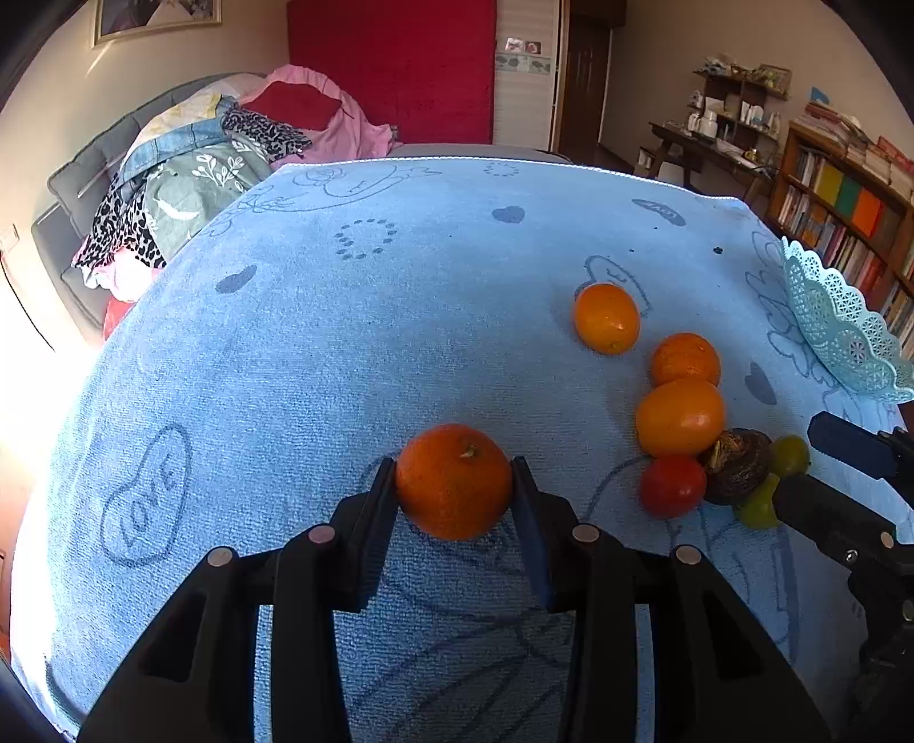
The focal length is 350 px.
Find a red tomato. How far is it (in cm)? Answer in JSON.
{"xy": [674, 483], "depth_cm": 11.0}
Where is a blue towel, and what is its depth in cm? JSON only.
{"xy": [353, 308], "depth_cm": 19.8}
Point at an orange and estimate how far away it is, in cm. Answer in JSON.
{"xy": [452, 470], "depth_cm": 9.9}
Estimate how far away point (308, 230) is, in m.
0.27
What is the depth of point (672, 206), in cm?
36.2
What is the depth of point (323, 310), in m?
0.20
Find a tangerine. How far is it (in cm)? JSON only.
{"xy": [680, 416], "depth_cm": 12.2}
